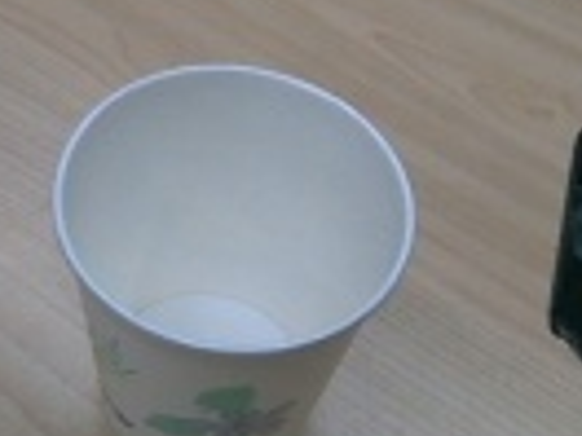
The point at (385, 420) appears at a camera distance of 26 centimetres.
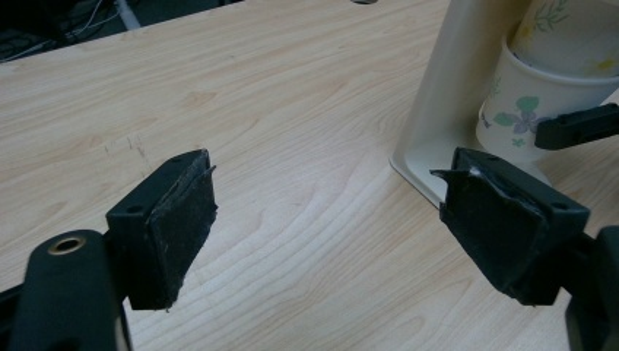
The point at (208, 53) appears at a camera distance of 39 centimetres.
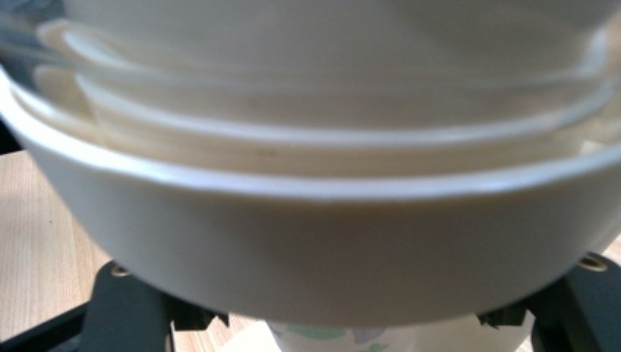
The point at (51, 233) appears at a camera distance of 27 centimetres.
